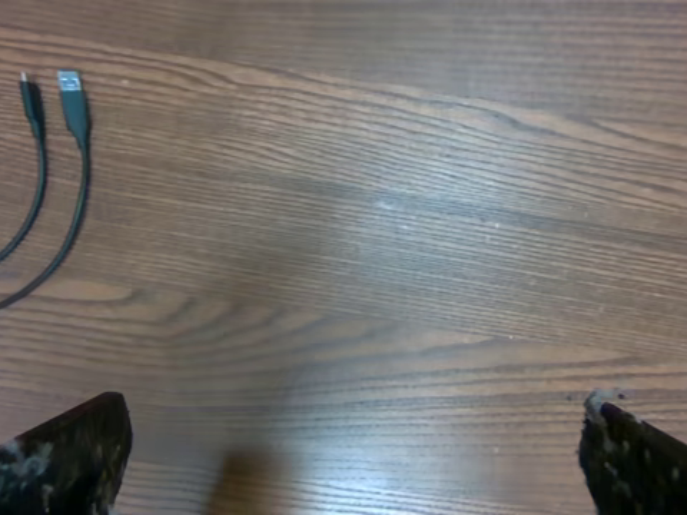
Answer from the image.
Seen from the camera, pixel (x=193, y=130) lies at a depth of 31.9 cm.
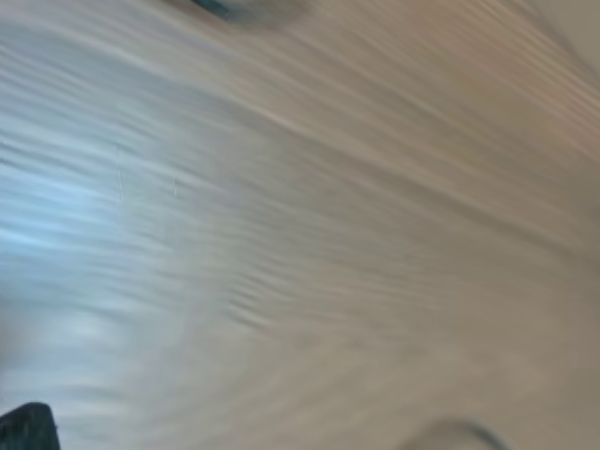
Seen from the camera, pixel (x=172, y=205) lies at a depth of 21.3 cm.
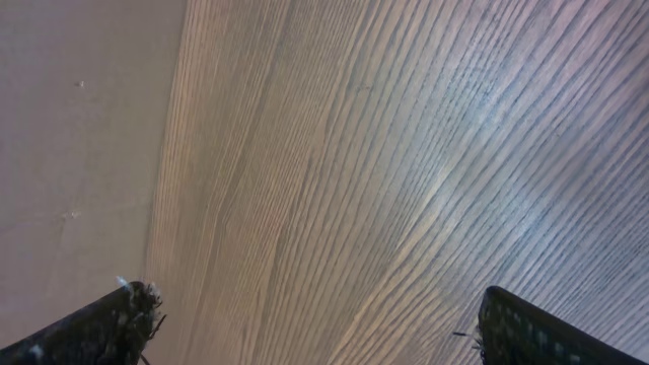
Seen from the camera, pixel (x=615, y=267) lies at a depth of 20.9 cm.
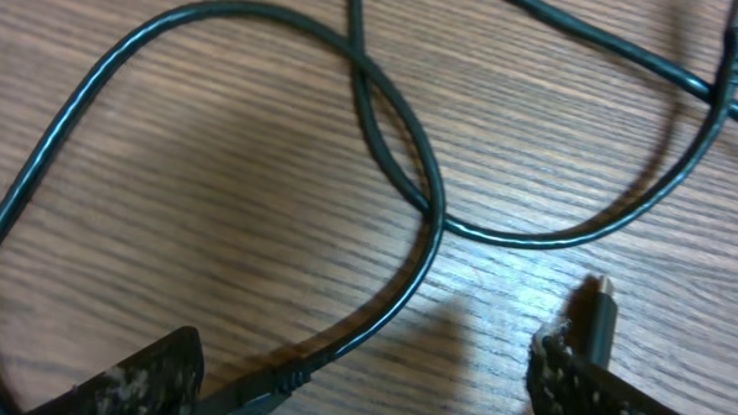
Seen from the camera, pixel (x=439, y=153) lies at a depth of 13.5 cm.
